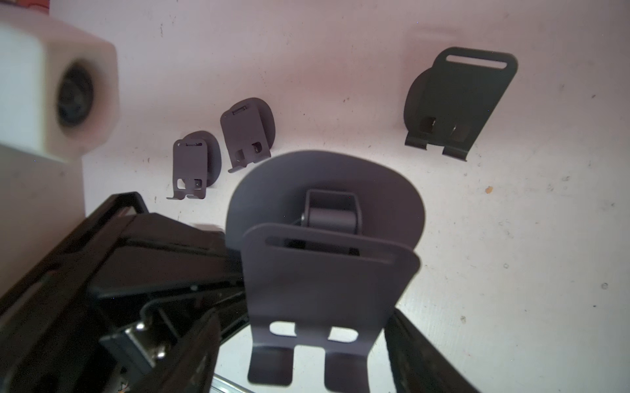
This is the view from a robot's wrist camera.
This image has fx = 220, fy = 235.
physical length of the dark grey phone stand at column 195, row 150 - 10 centimeters
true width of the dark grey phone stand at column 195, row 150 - 7 centimeters
